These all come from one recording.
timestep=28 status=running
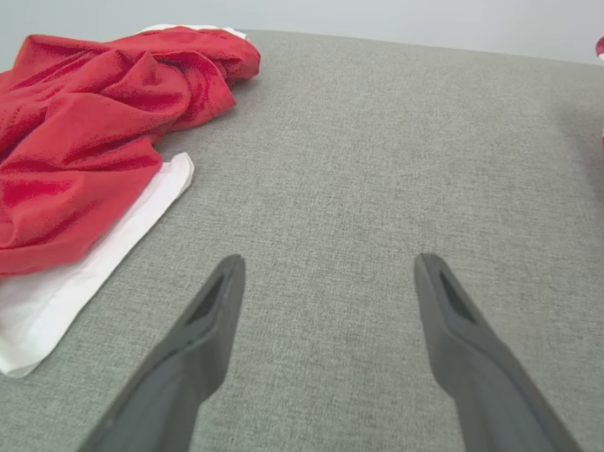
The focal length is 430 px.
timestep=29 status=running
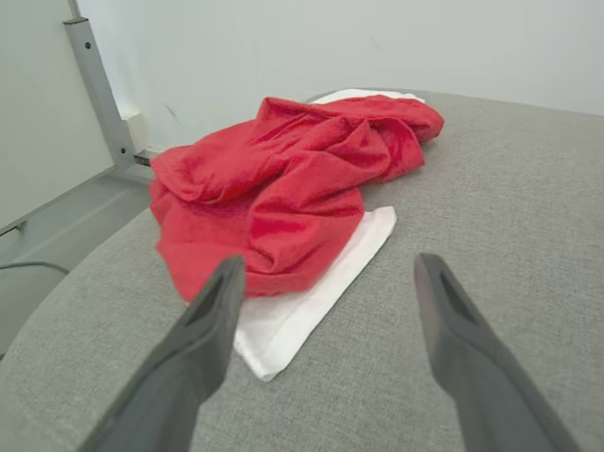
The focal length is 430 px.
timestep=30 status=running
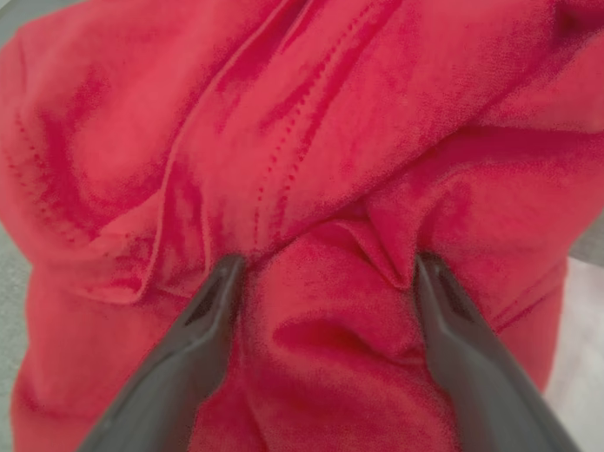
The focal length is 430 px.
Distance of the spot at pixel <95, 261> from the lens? The spot at pixel <95, 261> sits about 10.6cm away.
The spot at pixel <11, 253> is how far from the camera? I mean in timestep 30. About 14.3cm.
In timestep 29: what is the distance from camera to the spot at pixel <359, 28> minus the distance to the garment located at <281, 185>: I'd say 41.8cm.
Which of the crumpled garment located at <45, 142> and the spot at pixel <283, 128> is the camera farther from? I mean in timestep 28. The spot at pixel <283, 128> is deeper.
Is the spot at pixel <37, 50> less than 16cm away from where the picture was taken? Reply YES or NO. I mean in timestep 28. NO.
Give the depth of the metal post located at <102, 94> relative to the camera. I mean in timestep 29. It's 86.7cm away.
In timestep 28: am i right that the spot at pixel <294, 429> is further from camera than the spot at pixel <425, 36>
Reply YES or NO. NO.
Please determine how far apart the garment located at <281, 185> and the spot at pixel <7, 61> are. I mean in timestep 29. I'd say 71.5cm.
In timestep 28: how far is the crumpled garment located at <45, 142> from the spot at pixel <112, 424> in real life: Around 18.6cm.
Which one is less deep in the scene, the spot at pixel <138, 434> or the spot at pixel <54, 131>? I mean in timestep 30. That would be the spot at pixel <138, 434>.
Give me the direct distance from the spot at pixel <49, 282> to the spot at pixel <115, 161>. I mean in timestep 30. About 3.6cm apart.
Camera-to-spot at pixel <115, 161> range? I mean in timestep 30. Its depth is about 11.3cm.
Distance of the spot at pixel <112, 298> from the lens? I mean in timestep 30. Maybe 10.8cm.
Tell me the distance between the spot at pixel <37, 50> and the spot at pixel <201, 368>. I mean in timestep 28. About 26.4cm.
